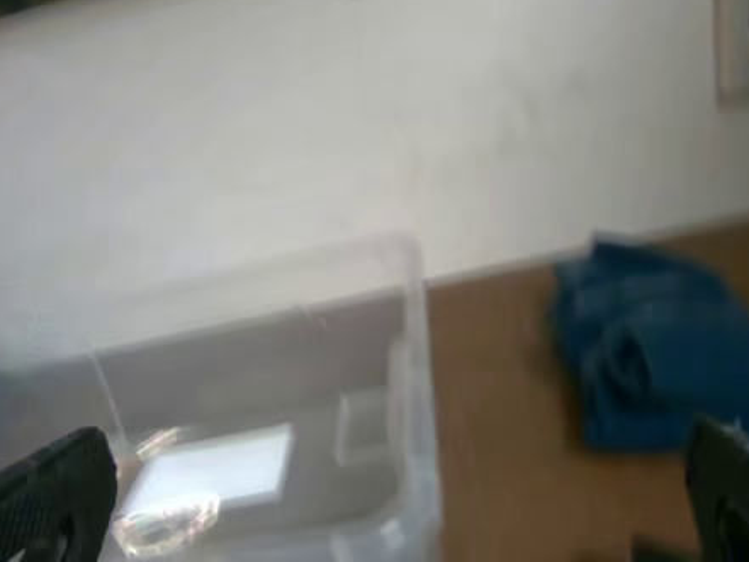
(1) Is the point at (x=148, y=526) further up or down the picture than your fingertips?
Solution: Down.
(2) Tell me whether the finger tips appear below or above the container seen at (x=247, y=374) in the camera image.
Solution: Below.
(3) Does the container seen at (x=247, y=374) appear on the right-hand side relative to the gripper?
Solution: No.
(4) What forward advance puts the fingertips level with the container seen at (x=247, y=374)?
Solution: Approx. 325 millimeters.
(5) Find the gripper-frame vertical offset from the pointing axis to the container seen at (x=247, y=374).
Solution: Down: 226 millimeters.
